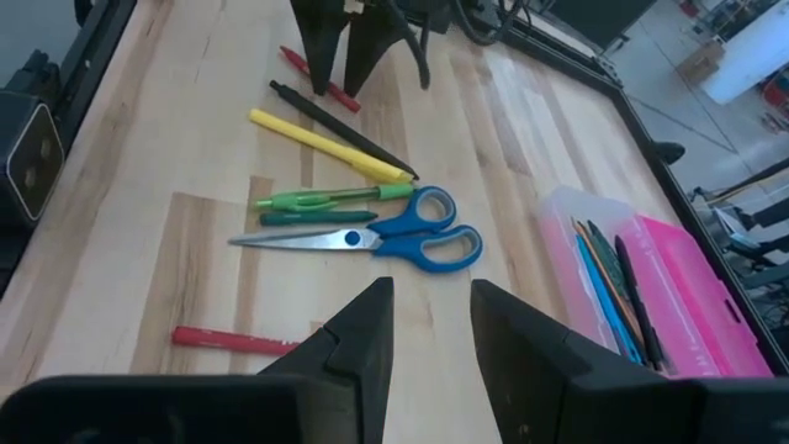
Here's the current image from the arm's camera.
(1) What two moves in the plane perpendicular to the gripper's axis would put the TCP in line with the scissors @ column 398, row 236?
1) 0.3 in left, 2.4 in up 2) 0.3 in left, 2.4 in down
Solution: 2
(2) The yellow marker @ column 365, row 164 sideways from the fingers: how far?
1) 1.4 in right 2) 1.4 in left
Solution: 2
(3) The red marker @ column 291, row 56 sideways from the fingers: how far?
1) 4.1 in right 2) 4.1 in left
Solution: 2
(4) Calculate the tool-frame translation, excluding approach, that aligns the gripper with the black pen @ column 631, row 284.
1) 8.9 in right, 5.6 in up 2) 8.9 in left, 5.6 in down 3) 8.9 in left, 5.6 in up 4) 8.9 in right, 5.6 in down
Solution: 4
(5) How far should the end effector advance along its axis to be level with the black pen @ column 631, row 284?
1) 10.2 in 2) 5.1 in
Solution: 1
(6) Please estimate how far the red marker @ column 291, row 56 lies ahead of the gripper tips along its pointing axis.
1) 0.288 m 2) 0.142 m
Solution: 1
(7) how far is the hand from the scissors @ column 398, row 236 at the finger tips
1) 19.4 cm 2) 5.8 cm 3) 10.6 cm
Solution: 1
